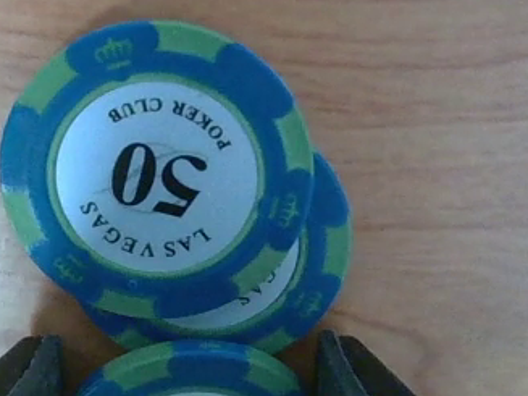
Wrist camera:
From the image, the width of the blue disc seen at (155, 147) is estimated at 3.9 cm.
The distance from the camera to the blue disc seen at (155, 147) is 7.7 cm.
